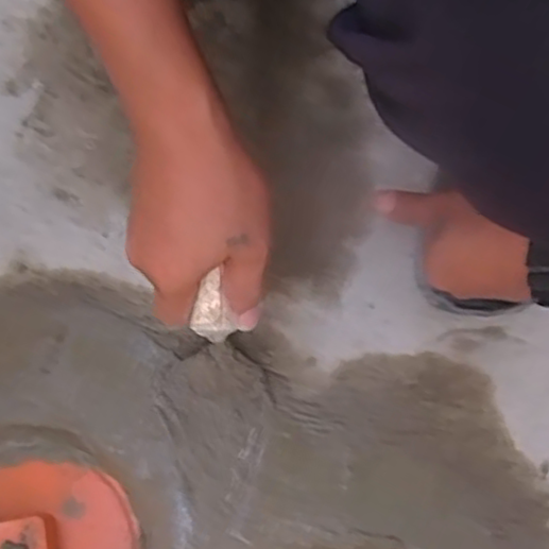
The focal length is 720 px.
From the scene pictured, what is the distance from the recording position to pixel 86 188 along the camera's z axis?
1.920ft

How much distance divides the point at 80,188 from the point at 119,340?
0.13 metres

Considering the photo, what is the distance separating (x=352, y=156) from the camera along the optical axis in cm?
59.3

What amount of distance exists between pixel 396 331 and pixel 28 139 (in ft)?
1.10

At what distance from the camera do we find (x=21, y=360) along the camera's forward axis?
0.54 metres

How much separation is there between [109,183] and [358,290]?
0.708 ft

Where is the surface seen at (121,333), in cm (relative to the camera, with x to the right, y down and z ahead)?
(-11.6, 4.6, 54.3)

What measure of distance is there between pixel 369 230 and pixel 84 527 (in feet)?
1.02

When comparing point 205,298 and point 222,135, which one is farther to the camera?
point 205,298

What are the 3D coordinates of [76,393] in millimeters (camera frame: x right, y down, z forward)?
(-146, 89, 526)

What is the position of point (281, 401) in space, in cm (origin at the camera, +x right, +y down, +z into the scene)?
(0.5, 9.5, 52.2)

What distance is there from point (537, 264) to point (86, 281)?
328mm

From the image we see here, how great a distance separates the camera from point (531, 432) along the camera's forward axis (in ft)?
1.70

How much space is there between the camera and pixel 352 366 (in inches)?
21.06

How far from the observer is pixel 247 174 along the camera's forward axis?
0.40m

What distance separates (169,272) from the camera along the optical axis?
408 mm

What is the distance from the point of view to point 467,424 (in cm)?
51.8

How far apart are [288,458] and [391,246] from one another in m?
0.18

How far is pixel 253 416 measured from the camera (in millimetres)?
515
